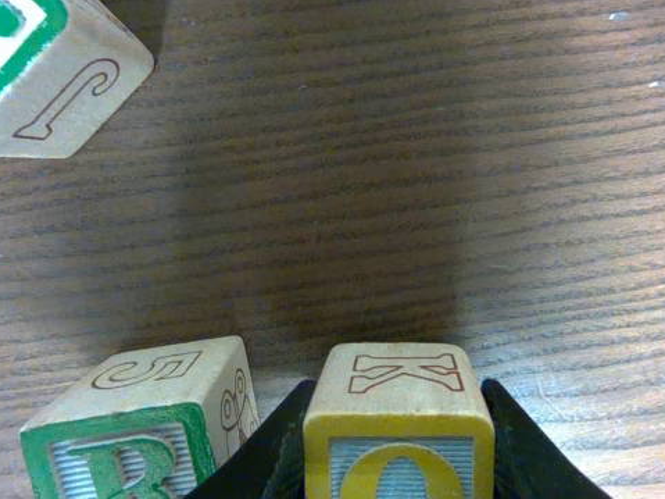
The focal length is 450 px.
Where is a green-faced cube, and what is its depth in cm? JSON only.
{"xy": [46, 67], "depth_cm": 6.6}
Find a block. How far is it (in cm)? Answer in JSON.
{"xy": [397, 423], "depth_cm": 6.9}
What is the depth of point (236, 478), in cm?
6.7
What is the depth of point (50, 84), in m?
0.070
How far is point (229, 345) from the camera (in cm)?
9.9
